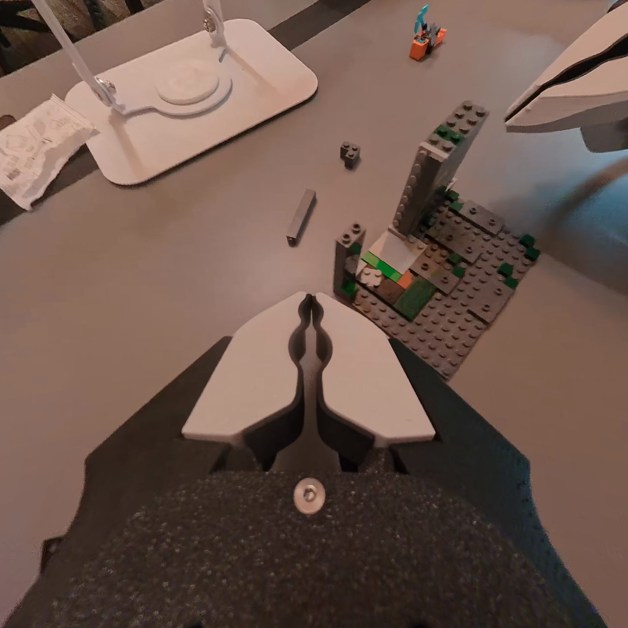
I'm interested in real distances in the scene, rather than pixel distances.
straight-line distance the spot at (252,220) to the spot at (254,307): 8 centimetres.
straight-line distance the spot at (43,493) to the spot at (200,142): 28 centimetres.
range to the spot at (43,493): 16 centimetres.
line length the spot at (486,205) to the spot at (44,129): 41 centimetres.
